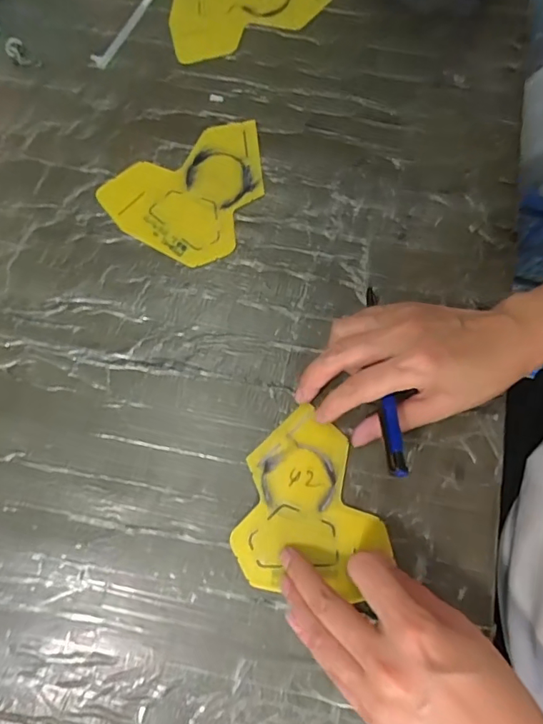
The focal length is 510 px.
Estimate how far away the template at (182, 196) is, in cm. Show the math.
Edge pixels: (99, 204), (257, 128)
Actual size ≈ 13.5 cm
Apparent size = √((257 − 99)² + (204 − 128)²) = 175 px
Distance = focal length × actual size ÷ apparent size = 510 × 13.5 ÷ 175 = 39.3 cm
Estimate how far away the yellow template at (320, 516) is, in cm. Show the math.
Edge pixels: (305, 404), (360, 602)
Actual size ≈ 13.6 cm
Apparent size = √((360 − 305)² + (602 − 404)²) = 205 px
Distance = focal length × actual size ÷ apparent size = 510 × 13.6 ÷ 205 = 33.8 cm
